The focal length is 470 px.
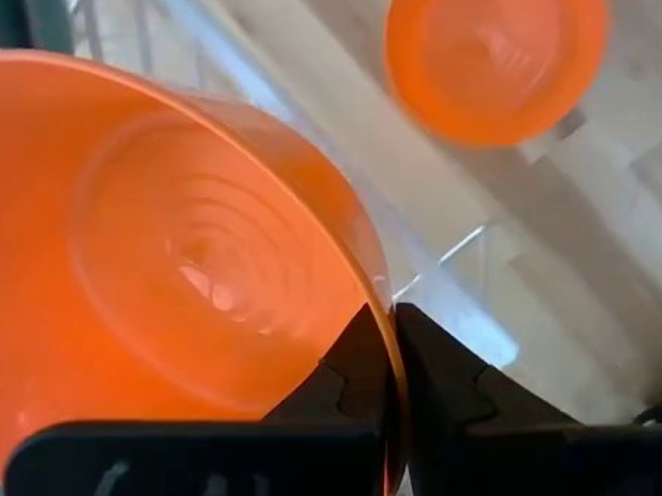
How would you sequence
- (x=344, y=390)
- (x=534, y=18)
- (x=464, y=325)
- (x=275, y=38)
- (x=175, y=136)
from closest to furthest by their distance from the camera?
(x=344, y=390) < (x=175, y=136) < (x=534, y=18) < (x=275, y=38) < (x=464, y=325)

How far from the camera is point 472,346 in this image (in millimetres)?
375

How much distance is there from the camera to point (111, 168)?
0.446 feet

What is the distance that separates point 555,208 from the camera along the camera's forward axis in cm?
32.1

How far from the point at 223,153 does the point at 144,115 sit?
2.2 cm

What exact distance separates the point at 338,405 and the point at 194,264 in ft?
0.318

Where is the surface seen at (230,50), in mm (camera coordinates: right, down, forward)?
(-73, -144, 345)

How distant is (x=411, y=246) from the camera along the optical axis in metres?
0.359

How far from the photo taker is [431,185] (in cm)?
33.9

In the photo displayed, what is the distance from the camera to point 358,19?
1.029 feet

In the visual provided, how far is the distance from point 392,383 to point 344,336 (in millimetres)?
12

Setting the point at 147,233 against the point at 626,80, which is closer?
the point at 147,233

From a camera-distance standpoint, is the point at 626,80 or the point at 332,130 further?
the point at 332,130

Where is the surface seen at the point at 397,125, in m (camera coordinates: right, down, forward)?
(0.048, -0.086, 0.331)

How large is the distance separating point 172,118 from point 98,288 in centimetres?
6.2

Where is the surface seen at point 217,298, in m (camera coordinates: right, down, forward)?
(-0.035, 0.016, 0.149)

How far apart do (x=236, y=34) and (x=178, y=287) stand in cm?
25.3

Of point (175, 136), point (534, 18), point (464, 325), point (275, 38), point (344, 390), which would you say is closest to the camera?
point (344, 390)

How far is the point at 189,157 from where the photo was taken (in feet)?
0.428

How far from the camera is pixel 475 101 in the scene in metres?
0.308

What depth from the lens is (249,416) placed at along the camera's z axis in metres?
0.147

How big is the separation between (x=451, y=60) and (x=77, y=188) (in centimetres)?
24.8

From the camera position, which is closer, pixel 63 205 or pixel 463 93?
pixel 63 205
